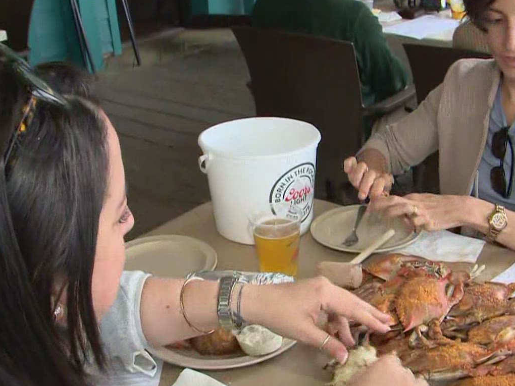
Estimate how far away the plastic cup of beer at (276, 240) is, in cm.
142.5
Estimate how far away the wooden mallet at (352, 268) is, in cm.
135.2
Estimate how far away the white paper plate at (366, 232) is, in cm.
160.0
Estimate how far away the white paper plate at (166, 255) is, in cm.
152.8
